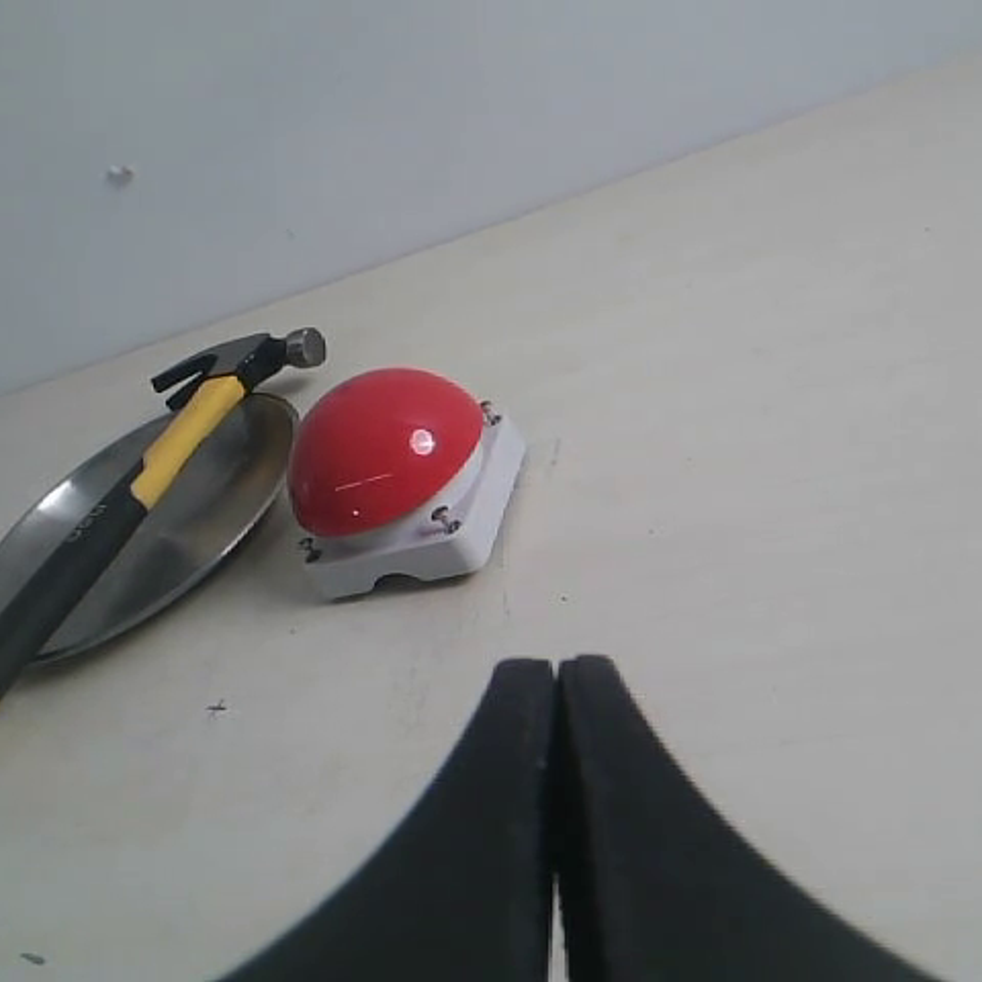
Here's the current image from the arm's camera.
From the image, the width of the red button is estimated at 9 centimeters.
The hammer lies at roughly 58 centimeters from the camera.
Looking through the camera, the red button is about 41 centimeters away.
